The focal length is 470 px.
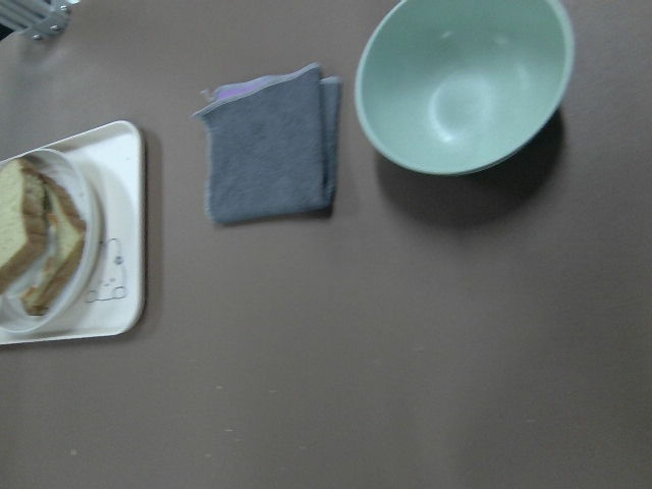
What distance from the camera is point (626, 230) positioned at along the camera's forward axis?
0.298 meters

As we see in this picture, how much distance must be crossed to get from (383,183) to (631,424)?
228mm

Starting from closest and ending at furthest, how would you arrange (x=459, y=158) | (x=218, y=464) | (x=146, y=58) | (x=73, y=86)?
(x=459, y=158) < (x=218, y=464) < (x=146, y=58) < (x=73, y=86)

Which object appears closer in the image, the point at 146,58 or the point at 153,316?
the point at 153,316

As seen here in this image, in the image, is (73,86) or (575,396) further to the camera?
(73,86)

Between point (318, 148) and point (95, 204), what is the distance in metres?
0.274

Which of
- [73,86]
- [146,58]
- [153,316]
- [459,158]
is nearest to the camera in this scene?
[459,158]

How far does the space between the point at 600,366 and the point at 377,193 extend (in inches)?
7.59

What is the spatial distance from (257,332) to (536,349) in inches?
8.63

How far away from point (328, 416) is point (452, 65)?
11.20 inches

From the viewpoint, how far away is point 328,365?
1.223 feet

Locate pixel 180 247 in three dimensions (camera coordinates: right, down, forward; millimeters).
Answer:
(-141, 4, 454)

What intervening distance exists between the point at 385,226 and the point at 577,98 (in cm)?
15.8

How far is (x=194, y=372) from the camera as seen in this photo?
42.8cm

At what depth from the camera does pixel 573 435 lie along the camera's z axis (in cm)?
29.7

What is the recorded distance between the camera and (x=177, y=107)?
47.7cm

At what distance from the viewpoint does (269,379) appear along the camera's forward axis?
394 mm

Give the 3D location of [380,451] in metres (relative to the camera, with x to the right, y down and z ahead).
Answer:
(0.039, 0.154, 0.347)

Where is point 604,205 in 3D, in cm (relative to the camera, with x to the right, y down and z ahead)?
(18.0, -2.4, 30.5)

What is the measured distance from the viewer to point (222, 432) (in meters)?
0.407

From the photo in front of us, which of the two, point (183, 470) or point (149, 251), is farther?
point (149, 251)

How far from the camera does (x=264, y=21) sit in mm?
443

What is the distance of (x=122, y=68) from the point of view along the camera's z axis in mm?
519
